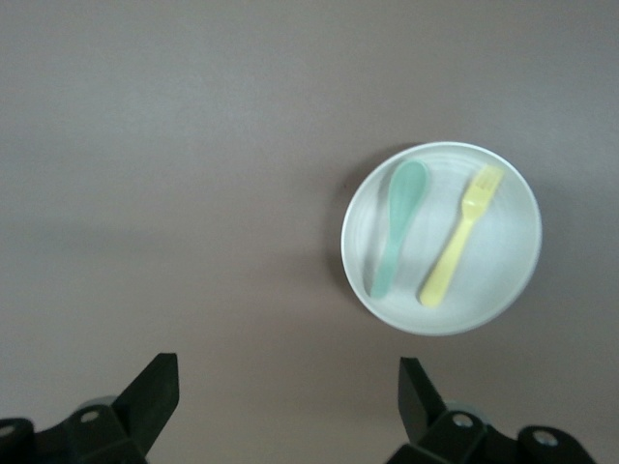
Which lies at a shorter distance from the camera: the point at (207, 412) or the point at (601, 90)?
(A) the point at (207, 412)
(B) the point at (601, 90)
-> (B)
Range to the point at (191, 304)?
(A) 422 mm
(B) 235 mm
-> (A)
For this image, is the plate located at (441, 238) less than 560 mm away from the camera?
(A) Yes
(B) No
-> (A)
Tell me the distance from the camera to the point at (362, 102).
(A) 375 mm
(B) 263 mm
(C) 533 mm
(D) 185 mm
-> (A)
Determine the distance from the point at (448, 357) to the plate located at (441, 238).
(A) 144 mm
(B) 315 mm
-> (A)
